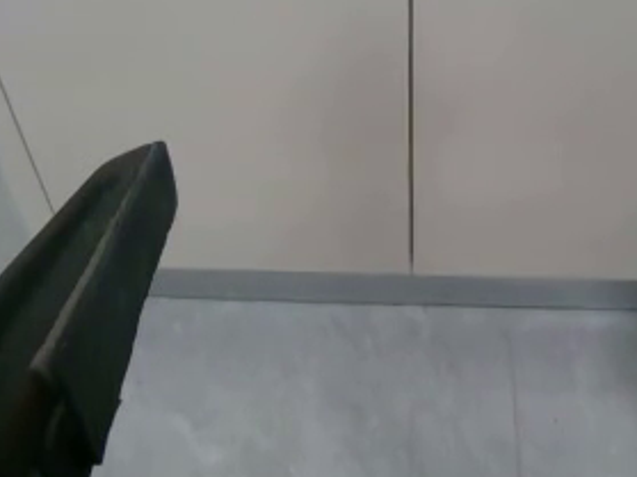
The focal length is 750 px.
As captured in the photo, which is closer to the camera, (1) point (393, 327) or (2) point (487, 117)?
(2) point (487, 117)

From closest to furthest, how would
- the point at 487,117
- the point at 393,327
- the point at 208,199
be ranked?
the point at 487,117
the point at 208,199
the point at 393,327

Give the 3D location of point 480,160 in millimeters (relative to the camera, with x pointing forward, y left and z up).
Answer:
(749, -166, 79)

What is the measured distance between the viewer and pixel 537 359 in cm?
90.6

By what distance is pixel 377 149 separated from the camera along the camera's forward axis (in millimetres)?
754

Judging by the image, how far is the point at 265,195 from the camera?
816 millimetres

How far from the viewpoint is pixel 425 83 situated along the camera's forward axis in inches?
27.23

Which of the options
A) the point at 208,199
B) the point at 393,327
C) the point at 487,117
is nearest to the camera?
the point at 487,117

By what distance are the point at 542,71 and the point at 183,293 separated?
22.45 inches

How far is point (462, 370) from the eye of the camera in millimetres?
908

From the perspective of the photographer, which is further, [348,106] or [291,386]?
[291,386]

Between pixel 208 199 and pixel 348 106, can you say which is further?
pixel 208 199

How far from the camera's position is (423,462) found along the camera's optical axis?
830 millimetres

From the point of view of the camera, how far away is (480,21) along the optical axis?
25.20 inches

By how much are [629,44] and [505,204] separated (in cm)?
21.8

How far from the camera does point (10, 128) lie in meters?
0.788

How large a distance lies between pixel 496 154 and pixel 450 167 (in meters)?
0.049

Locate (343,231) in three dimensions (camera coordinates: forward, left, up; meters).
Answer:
(0.840, -0.030, 0.008)

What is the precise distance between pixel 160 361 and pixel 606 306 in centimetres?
57.1

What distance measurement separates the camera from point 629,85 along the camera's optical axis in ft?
2.175

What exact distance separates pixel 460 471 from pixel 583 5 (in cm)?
50.4

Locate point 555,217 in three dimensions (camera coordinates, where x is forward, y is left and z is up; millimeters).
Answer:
(789, -258, 22)

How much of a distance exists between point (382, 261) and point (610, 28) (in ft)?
1.213
